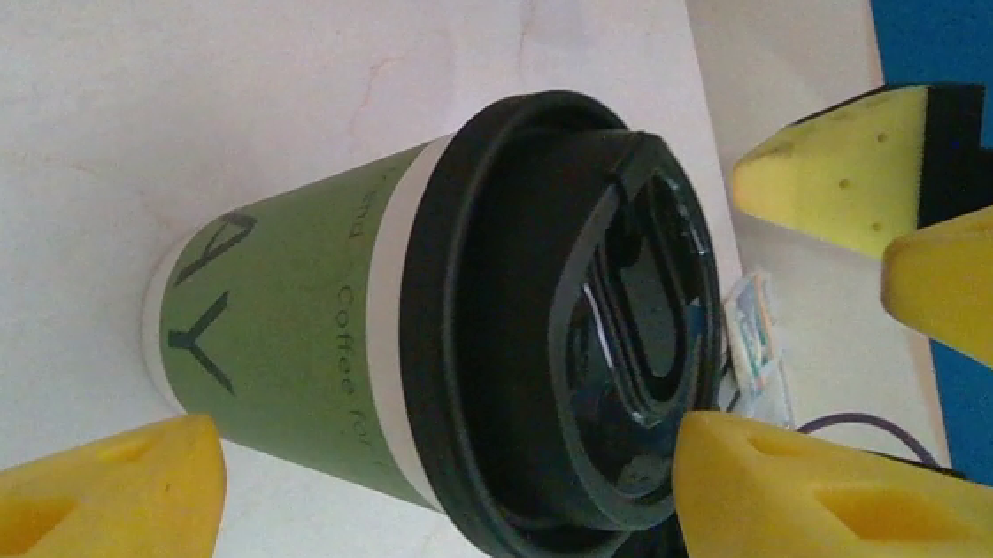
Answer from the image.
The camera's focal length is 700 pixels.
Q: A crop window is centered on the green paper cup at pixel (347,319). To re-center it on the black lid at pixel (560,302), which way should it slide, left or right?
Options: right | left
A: right
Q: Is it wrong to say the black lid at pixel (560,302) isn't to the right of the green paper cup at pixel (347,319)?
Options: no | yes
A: yes
